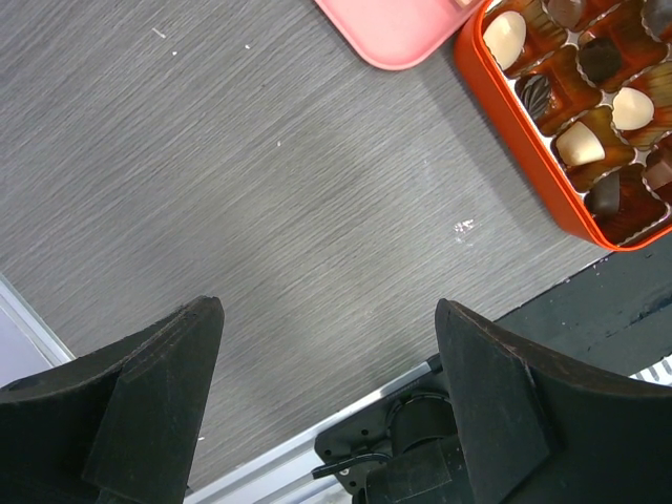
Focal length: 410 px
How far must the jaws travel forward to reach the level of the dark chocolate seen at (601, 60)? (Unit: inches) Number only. 7.3
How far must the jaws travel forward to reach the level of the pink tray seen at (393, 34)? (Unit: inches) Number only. 8.8
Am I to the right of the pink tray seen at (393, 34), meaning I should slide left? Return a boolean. false
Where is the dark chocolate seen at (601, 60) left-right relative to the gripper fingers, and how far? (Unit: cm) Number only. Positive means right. +17.8
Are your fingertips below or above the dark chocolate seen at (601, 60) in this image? below
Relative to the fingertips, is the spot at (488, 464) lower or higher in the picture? lower
